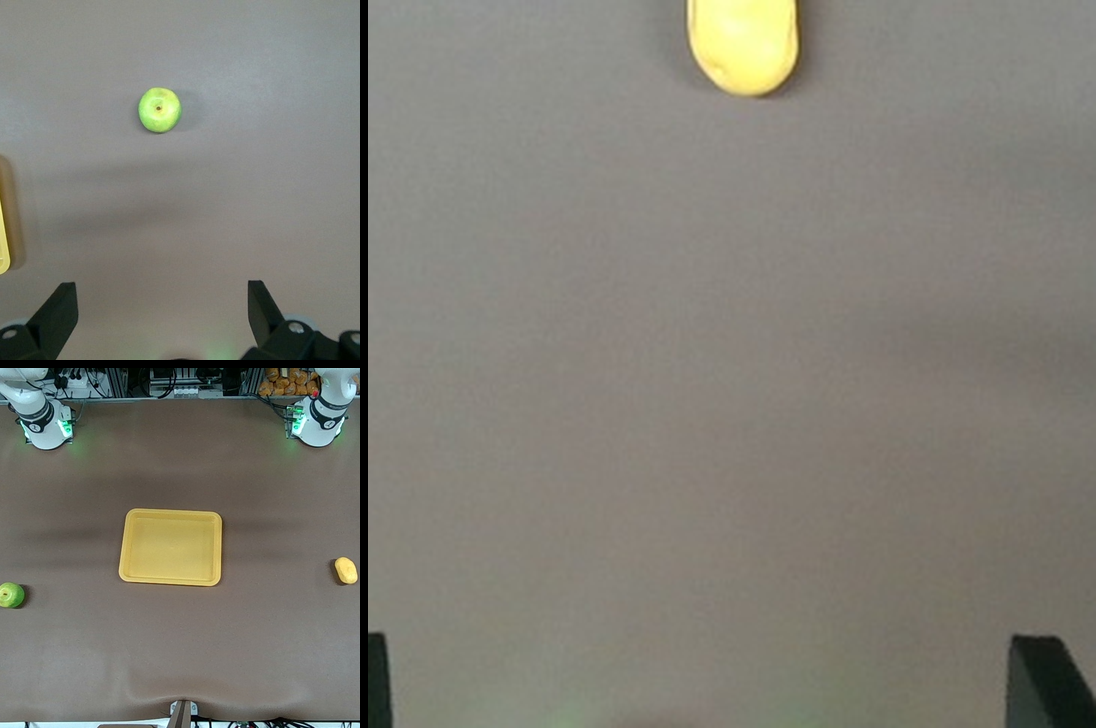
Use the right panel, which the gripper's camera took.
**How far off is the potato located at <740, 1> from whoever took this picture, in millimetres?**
502 millimetres

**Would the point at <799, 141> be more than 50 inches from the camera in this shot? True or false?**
false

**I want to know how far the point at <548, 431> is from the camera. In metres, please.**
0.660 metres

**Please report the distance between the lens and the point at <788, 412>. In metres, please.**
0.641 metres

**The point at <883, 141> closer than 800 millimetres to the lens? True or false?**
true

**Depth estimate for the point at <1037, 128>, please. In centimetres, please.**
56.9 centimetres

